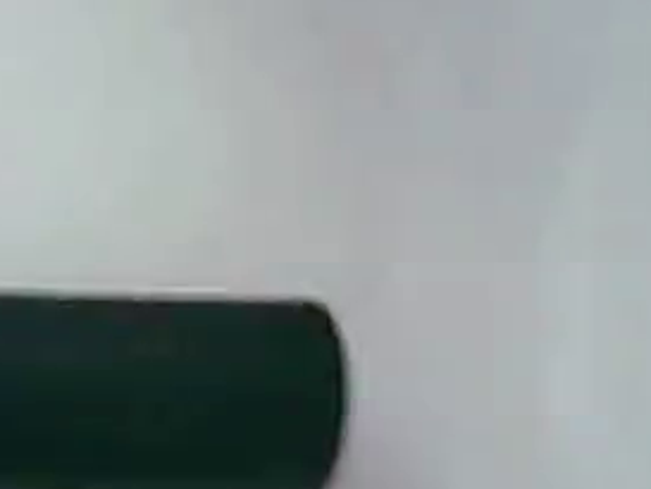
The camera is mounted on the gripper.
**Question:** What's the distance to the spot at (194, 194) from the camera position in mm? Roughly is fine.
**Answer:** Around 124 mm.

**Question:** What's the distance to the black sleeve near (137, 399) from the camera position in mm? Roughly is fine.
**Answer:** Around 100 mm.

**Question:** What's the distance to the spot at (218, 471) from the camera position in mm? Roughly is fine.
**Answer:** Around 104 mm.

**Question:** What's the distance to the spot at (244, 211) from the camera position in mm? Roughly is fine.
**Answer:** Around 126 mm.

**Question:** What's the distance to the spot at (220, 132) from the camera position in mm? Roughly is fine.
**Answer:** Around 127 mm.

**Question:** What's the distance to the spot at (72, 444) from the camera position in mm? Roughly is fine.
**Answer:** Around 98 mm.

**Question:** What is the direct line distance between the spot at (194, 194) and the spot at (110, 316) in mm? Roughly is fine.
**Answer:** About 26 mm apart.

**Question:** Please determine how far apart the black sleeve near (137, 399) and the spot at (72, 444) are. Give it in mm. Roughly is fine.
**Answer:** About 7 mm, straight-line.

